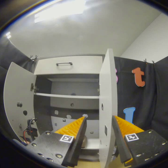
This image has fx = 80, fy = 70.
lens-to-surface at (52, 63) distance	501 millimetres
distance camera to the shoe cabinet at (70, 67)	472 millimetres
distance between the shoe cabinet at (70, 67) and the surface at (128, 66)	743 millimetres
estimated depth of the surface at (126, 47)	2065 millimetres
